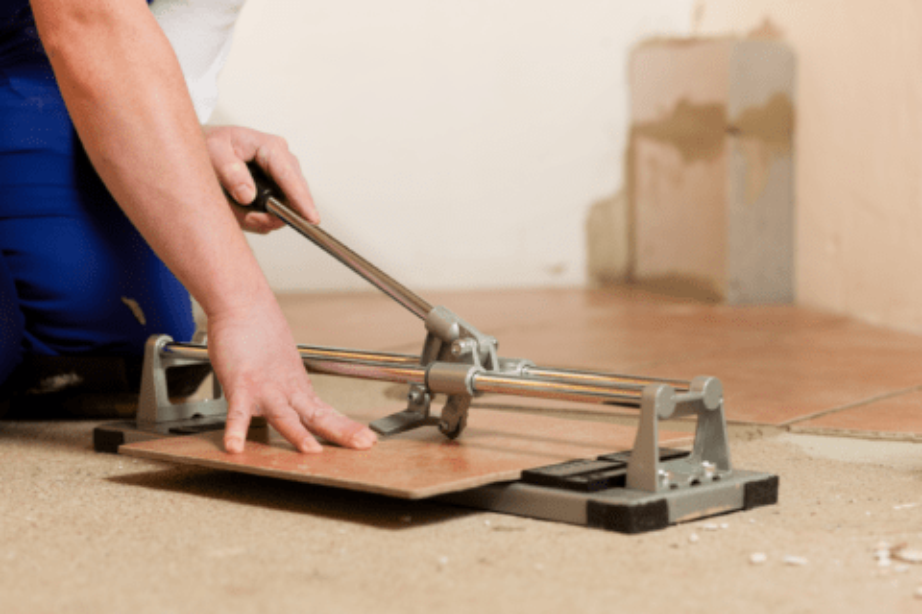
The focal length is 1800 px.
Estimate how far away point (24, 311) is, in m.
1.942
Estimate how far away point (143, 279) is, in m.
1.985
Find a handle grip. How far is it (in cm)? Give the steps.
Location: (260, 190)
Opposite edges: (260, 167), (260, 212)
Size in pixels = 212 − 167 = 45 px
True size ≈ 4.4 cm
Distance from the camera = focal length × true size / size in pixels = 1800 × 4.4 / 45 = 176.0 cm
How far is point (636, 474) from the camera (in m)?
1.423
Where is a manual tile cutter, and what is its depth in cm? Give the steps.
Location: (481, 373)
Opposite edges: (152, 338), (775, 482)
Size in pixels = √((775 − 152)² + (482 − 338)²) = 639 px
True size ≈ 51.8 cm
Distance from the camera = focal length × true size / size in pixels = 1800 × 51.8 / 639 = 145.9 cm
